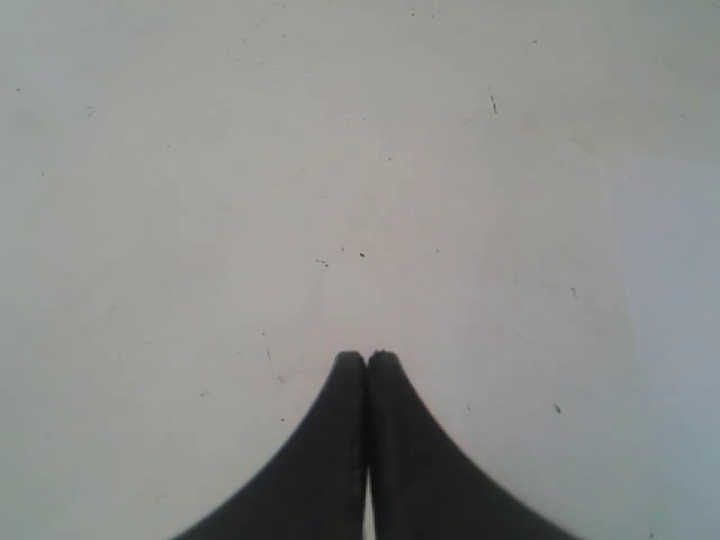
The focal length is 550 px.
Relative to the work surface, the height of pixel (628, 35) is zero centimetres.
